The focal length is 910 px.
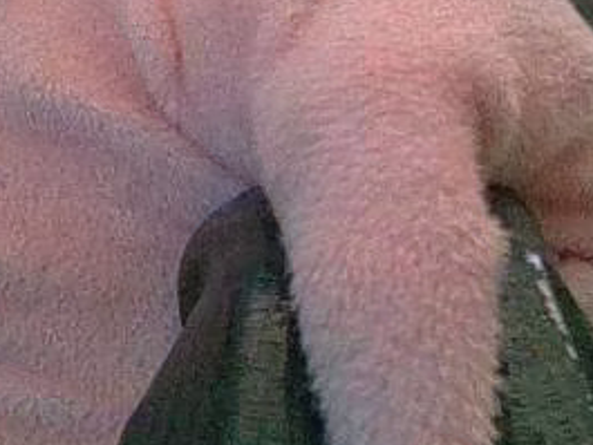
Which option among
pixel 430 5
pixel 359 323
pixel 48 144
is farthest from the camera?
pixel 48 144

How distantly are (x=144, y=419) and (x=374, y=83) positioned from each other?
0.031 m

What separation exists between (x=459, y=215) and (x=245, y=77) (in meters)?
0.036

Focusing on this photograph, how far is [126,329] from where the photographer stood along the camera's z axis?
0.334 feet

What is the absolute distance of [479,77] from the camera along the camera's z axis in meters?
0.077

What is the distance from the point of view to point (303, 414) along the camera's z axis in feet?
0.201

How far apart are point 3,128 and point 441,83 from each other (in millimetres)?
62

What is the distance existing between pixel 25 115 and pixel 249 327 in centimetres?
6.0

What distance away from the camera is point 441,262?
0.064m

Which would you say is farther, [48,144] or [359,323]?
[48,144]

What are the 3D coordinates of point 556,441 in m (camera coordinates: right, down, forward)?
(0.017, 0.014, 0.061)

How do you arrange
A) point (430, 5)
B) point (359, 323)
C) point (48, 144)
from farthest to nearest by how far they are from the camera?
point (48, 144), point (430, 5), point (359, 323)

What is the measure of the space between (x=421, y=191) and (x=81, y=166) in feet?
0.180

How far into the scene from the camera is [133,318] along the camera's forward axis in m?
0.102

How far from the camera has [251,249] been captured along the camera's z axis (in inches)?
2.76

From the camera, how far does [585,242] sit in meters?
0.110

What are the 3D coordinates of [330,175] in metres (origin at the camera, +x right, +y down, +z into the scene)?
(0.003, -0.004, 0.068)

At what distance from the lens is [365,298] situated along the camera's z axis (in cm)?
6.3

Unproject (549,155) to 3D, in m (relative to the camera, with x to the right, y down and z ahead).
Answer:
(0.026, -0.007, 0.093)

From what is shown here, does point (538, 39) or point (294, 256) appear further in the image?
point (538, 39)

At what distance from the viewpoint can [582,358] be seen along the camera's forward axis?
6.7cm

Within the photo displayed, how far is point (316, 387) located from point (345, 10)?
0.038m

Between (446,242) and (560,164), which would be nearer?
(446,242)
